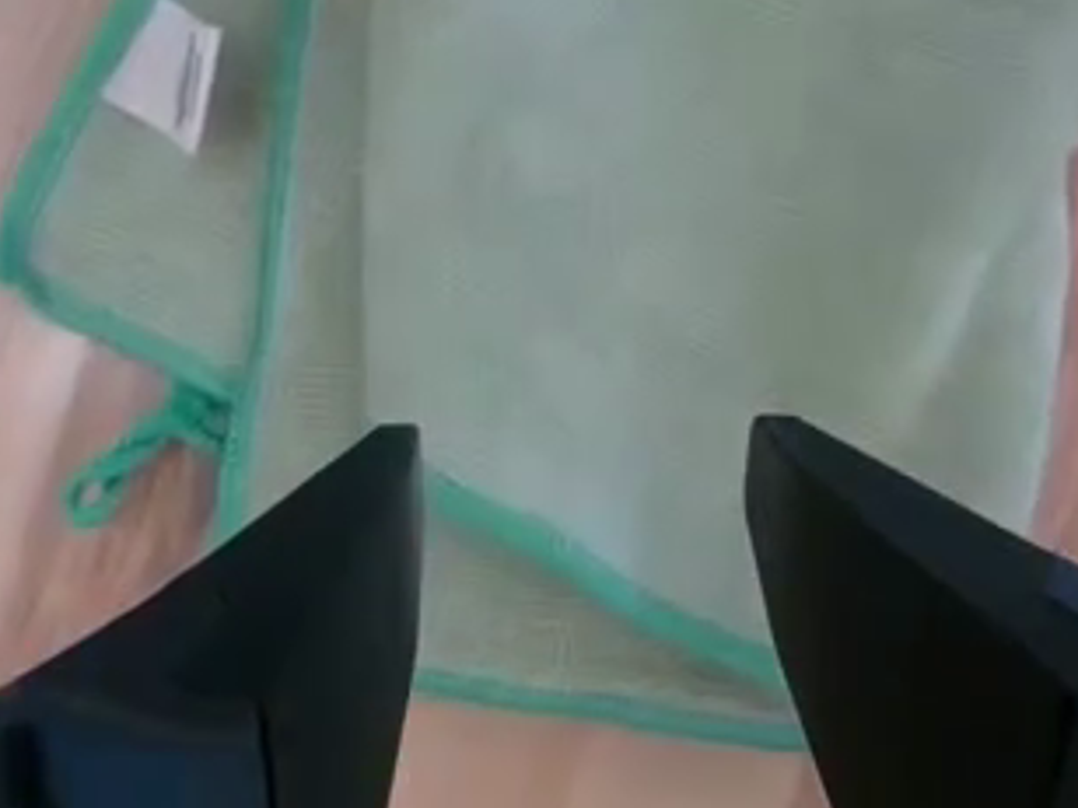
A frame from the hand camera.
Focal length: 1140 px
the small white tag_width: 2.1 centimetres
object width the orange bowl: not in frame
